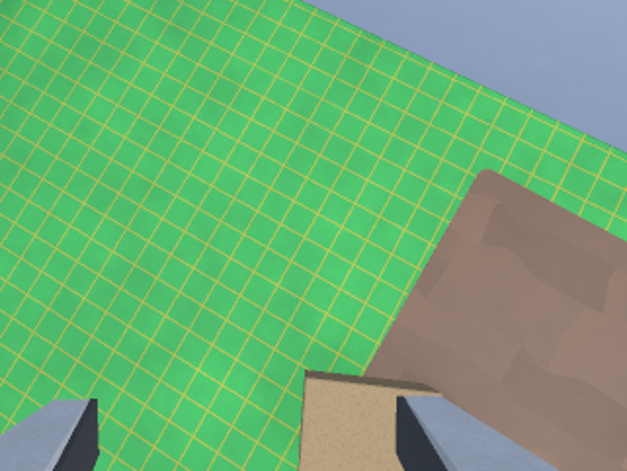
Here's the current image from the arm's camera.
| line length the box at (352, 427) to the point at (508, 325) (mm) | 140 |
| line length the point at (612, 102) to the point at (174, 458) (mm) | 954 |
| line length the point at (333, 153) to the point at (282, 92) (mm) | 62 |
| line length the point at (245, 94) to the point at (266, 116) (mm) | 25 |
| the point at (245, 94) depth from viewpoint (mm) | 458 |
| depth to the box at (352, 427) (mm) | 372 |
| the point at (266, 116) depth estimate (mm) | 456 |
